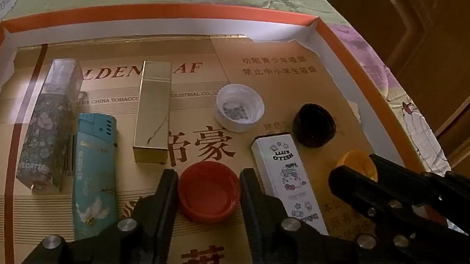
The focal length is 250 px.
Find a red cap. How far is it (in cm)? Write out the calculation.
Position in the image: (209, 191)
Edge pixels: (209, 160), (209, 224)
Span in the image = 224 - 160 = 64 px
Physical span ≈ 3.2 cm
Distance = focal length × physical span / span in the image = 250 × 3.2 / 64 = 12.5 cm
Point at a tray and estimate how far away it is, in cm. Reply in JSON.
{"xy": [336, 43], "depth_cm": 21.3}
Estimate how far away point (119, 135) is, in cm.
14.2
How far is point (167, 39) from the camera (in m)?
0.209
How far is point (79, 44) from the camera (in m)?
0.187
